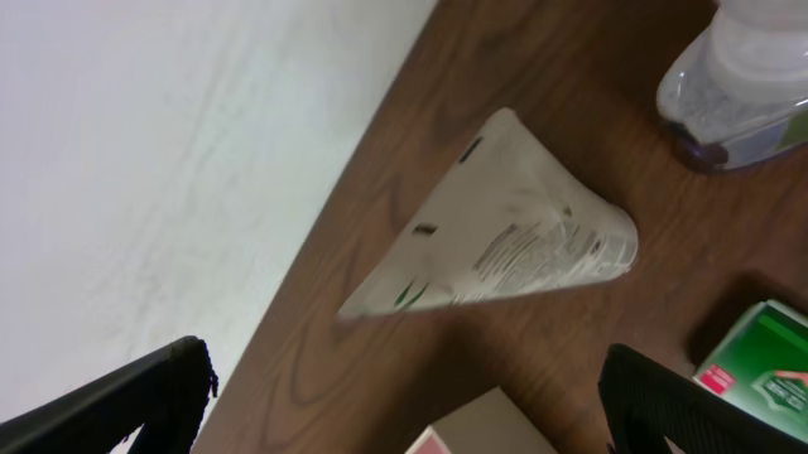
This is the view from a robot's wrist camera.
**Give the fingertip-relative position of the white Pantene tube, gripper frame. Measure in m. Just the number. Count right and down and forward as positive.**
0.04, -0.01, 0.05

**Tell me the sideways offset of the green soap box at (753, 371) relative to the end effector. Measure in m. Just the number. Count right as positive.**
0.17

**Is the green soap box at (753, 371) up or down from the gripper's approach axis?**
down

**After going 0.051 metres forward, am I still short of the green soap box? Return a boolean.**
true

